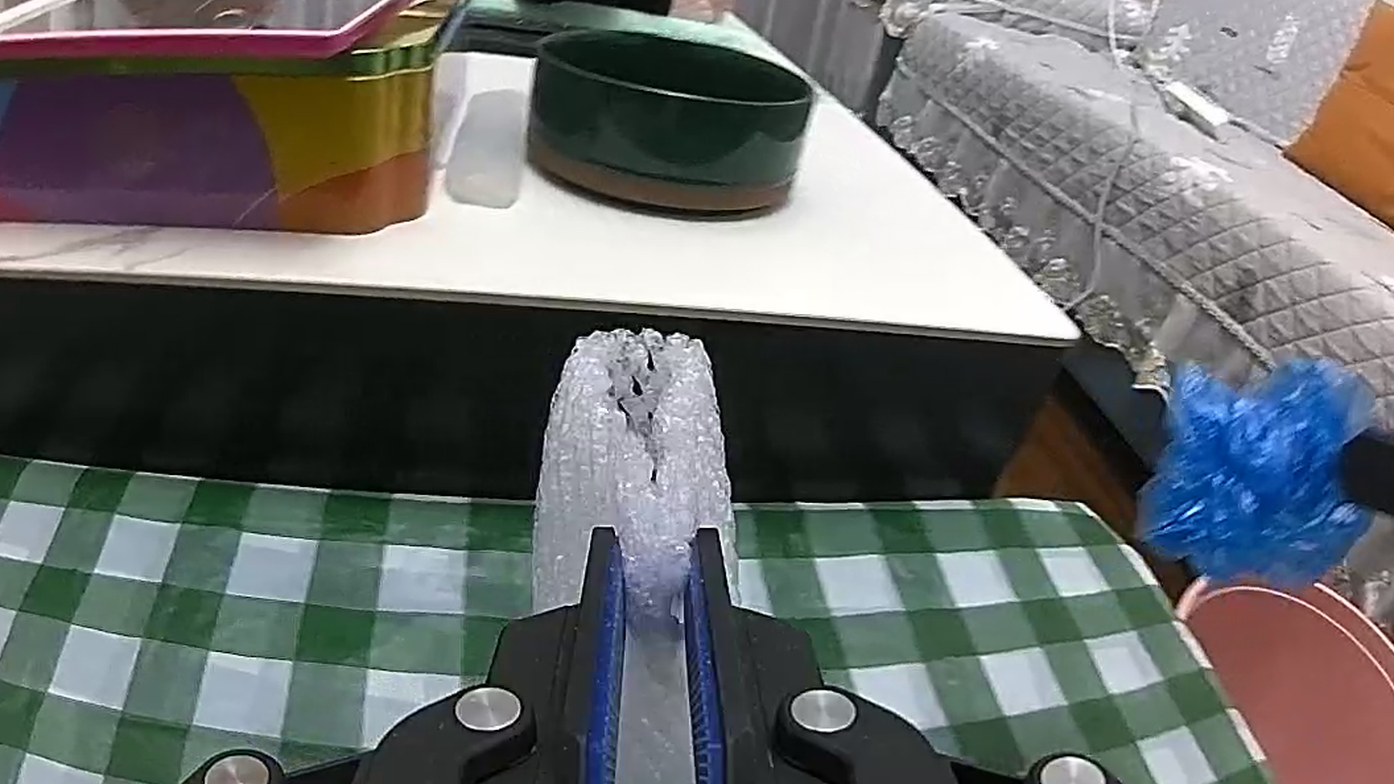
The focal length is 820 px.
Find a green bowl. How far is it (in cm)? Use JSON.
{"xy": [639, 118], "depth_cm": 34.5}
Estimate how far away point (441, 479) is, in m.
0.330
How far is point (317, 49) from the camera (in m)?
0.253
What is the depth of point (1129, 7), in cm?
160.7
